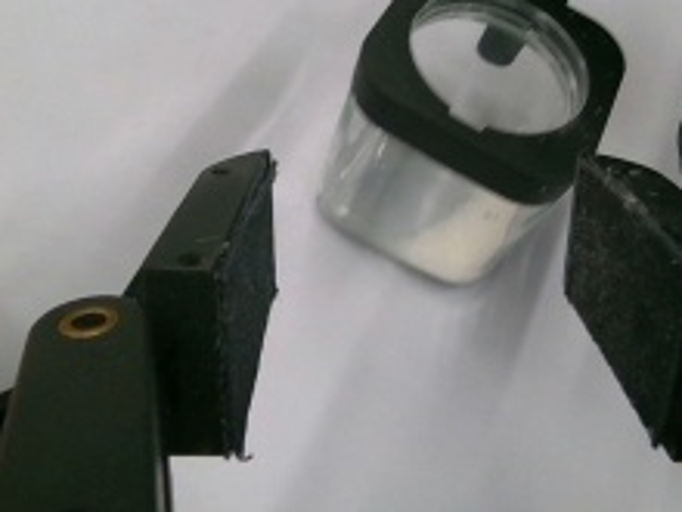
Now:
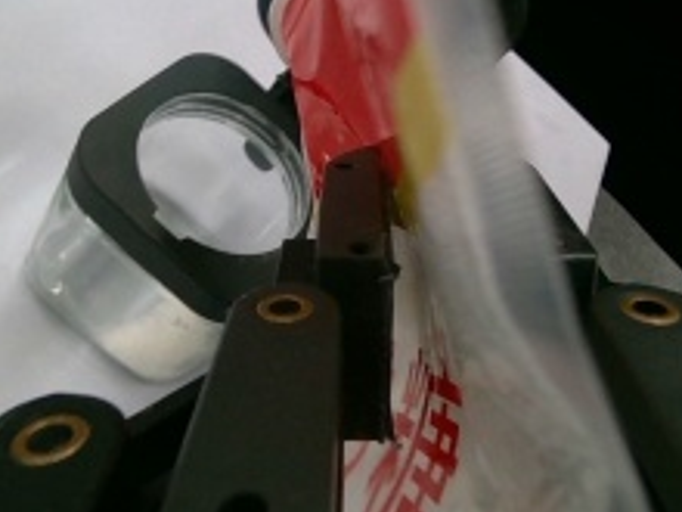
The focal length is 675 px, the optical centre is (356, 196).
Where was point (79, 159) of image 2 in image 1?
[362, 75]
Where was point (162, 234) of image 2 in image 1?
[462, 129]
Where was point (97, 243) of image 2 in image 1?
[384, 154]
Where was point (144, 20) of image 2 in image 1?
out of view
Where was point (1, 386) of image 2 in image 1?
[329, 311]
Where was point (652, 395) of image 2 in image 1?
on the gripper
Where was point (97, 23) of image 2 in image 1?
out of view
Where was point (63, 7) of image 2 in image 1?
out of view
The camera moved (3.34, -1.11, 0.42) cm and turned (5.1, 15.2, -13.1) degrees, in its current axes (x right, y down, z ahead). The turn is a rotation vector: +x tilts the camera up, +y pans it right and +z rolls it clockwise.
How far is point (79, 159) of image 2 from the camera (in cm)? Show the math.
Match in image 1: (362, 75)
Lens distortion: small
Corrected for the turn = (362, 75) rotated by (-5.1, -15.2, 13.1) degrees = (203, 117)
Disparity in x = 203 - 79 = 124 px
Pixels from centre = 203 - 356 = -153 px
Depth = (focal length * move right - pixels from centre * move ahead) / disparity = (675 * 3.34 - (-153) * 0.42) / 124 = (2254.5 - (-64.26)) / 124 = 2318.76 / 124 = 18.7 cm
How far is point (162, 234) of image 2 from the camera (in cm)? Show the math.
Match in image 1: (462, 129)
Lens distortion: small
Corrected for the turn = (462, 129) rotated by (-5.1, -15.2, 13.1) degrees = (289, 194)
Disparity in x = 289 - 162 = 127 px
Pixels from centre = 289 - 356 = -67 px
Depth = (focal length * move right - pixels from centre * move ahead) / disparity = (675 * 3.34 - (-67) * 0.42) / 127 = (2254.5 - (-28.14)) / 127 = 2282.64 / 127 = 18.0 cm
